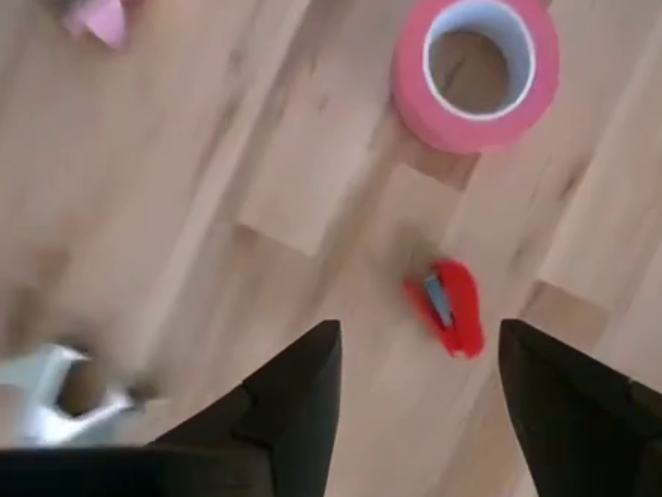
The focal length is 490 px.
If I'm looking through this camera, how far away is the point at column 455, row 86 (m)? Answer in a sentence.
The point at column 455, row 86 sits 0.19 m from the camera.
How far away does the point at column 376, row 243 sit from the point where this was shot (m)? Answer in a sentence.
The point at column 376, row 243 has a depth from the camera of 0.20 m.
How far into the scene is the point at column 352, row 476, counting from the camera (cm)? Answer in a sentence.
The camera is separated from the point at column 352, row 476 by 20 cm.
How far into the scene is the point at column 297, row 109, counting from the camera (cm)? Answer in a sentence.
The point at column 297, row 109 lies at roughly 19 cm from the camera.
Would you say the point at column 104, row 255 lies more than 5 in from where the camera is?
Yes
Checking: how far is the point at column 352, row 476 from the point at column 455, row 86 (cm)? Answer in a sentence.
The distance of the point at column 352, row 476 from the point at column 455, row 86 is about 17 cm.
